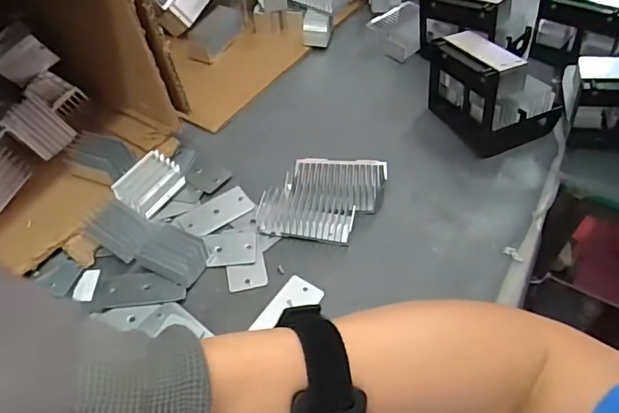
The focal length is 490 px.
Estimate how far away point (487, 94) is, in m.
0.511
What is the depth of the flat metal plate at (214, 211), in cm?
49.7
